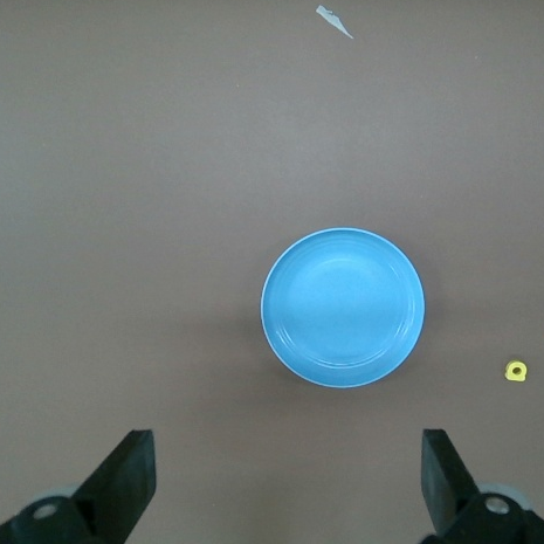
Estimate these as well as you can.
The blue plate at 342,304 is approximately 19.7 cm in width.
